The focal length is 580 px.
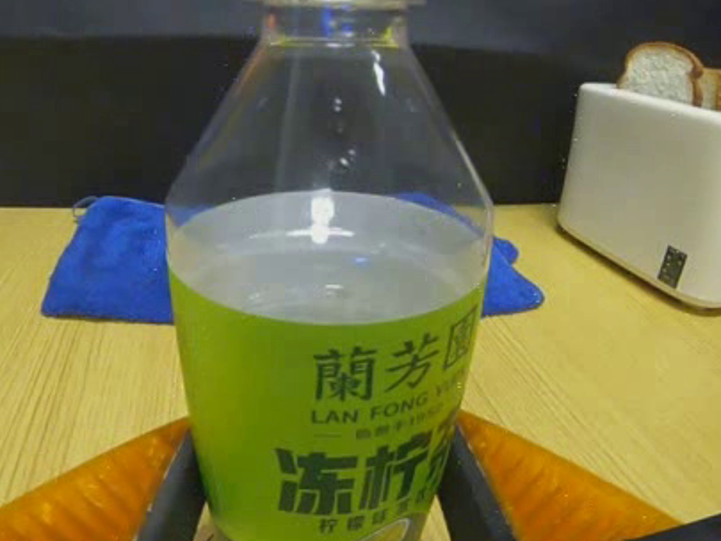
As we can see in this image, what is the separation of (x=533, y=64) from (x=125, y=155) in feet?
1.27

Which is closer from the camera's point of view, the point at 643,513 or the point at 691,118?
the point at 643,513

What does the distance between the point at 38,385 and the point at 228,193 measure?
8.75 inches

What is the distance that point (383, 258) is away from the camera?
0.288 feet

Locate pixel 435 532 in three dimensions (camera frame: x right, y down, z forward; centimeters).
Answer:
(2.9, 11.3, 19.0)

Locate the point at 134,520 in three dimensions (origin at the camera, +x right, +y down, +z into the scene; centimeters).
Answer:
(-4.3, 5.9, 9.6)

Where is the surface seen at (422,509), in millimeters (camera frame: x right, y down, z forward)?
(16, 66, 125)

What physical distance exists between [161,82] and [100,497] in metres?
0.42

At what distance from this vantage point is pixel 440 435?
11.2 cm

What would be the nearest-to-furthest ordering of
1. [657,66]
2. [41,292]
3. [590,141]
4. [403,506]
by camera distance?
[403,506], [41,292], [657,66], [590,141]

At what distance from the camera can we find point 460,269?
9.4cm

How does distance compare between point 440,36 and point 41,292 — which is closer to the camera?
point 41,292

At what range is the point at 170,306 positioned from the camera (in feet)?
1.09

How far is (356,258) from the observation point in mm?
87

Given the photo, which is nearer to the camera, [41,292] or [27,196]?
[41,292]

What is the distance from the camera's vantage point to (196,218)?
0.09 meters

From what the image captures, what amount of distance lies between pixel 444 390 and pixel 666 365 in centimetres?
26.4

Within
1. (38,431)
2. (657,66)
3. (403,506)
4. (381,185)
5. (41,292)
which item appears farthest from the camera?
(657,66)

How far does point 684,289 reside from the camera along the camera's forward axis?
36.1 centimetres

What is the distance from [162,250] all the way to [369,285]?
1.101 feet

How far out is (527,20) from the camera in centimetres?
45.8

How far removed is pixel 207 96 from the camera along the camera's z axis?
44.3 cm
